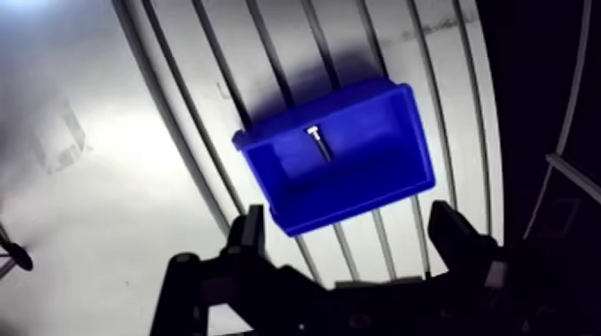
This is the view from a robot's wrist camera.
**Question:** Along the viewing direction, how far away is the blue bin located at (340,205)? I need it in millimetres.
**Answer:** 328 millimetres

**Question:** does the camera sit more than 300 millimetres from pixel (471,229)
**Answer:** No

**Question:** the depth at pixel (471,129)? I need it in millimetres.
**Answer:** 349 millimetres

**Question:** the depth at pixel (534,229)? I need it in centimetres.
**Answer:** 153.4 centimetres

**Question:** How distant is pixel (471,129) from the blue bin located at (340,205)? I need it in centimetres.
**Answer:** 18.0 centimetres

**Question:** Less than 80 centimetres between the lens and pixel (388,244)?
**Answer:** Yes

